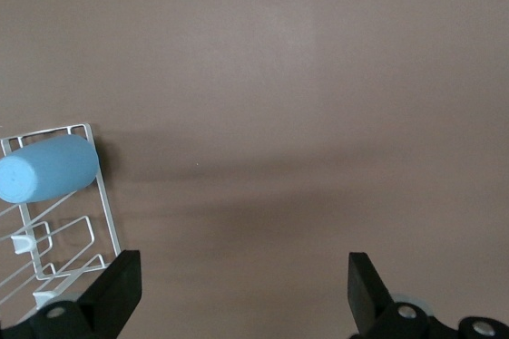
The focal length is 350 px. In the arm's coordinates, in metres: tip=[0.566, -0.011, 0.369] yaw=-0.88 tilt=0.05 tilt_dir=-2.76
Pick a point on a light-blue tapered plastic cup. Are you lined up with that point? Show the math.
Light-blue tapered plastic cup: pixel (59, 166)
Where the gripper would land: (265, 135)
Error right in the image ≈ -0.244 m
Error up in the image ≈ -0.015 m
Image right, in the arm's axes = (cos(yaw), sin(yaw)) = (cos(-0.88), sin(-0.88)) = (0.637, -0.771)
Image up, in the arm's axes = (-sin(yaw), cos(yaw)) = (0.771, 0.637)
Move = error right × image right + error up × image up = -0.244 × (0.637, -0.771) + (-0.015) × (0.771, 0.637) = (-0.167, 0.179) m
New position = tip + move = (0.566, -0.011) + (-0.167, 0.179) = (0.399, 0.168) m
Distance to move = √((-0.167)² + 0.179²) = 0.245 m
Lined up (within 0.02 m)? 0.245 ≥ 0.02, so no
